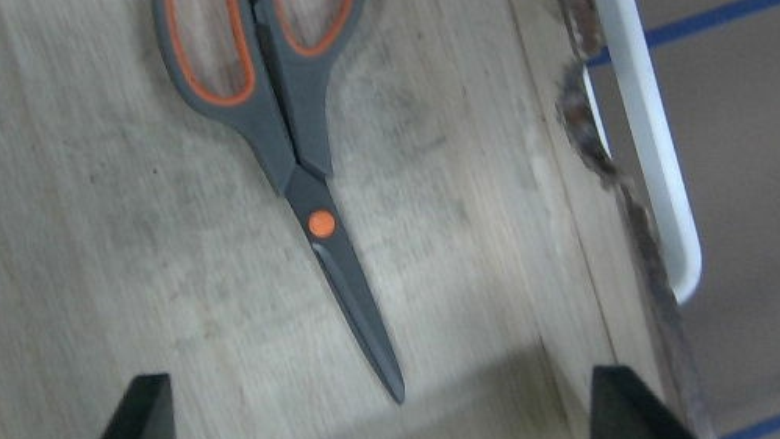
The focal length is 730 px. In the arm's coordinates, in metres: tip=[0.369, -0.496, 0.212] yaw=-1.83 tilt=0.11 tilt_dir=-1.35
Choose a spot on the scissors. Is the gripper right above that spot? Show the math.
Scissors: at (277, 103)
Going straight down, the gripper lands at: (328, 264)
Offset right in the picture ≈ -0.018 m
Offset up in the picture ≈ 0.061 m
Picture right, in the arm's axes = (cos(yaw), sin(yaw)) = (cos(-1.83), sin(-1.83)) = (-0.256, -0.967)
Picture up, in the arm's axes = (-sin(yaw), cos(yaw)) = (0.967, -0.256)
Move = offset right · picture right + offset up · picture up = -0.018 · (-0.256, -0.967) + 0.061 · (0.967, -0.256) = (0.064, 0.002) m
New position = tip + move = (0.369, -0.496) + (0.064, 0.002) = (0.433, -0.494) m
Distance to move = √(0.064² + 0.002²) = 0.064 m
Lined up (within 0.02 m)? 0.064 ≥ 0.02, so no
